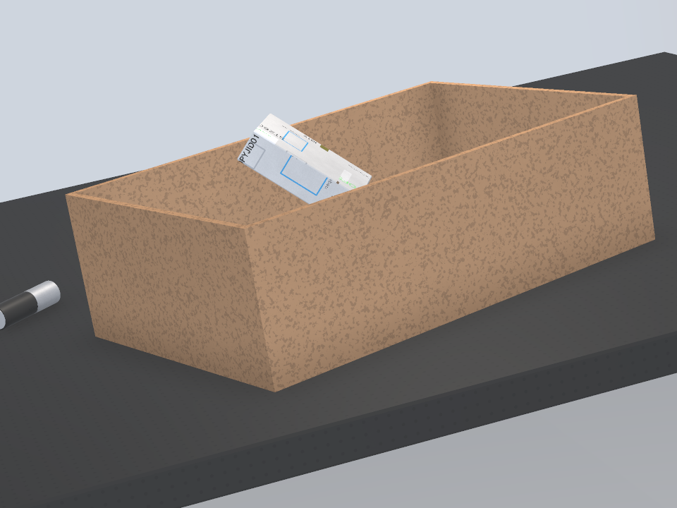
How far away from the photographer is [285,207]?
1.62 metres

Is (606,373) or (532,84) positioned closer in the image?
(606,373)

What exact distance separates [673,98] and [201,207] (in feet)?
2.21

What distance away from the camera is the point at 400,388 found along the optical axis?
50.66 inches

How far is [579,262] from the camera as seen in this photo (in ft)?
4.86

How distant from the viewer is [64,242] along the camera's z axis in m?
1.87

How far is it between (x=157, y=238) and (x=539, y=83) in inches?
36.88

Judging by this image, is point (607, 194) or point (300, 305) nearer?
point (300, 305)

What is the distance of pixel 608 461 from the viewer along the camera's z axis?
3.31 metres

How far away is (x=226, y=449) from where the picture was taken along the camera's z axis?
1.23 m

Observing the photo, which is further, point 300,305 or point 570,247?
point 570,247

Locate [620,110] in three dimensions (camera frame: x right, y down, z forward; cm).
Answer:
(22.2, -11.3, 148.8)

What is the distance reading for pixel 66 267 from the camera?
176.9 cm

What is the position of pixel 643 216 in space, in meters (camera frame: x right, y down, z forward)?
(0.245, -0.030, 1.517)

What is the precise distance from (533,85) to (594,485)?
1.17m

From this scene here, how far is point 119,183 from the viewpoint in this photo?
4.991ft

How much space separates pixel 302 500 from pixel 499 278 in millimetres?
1990
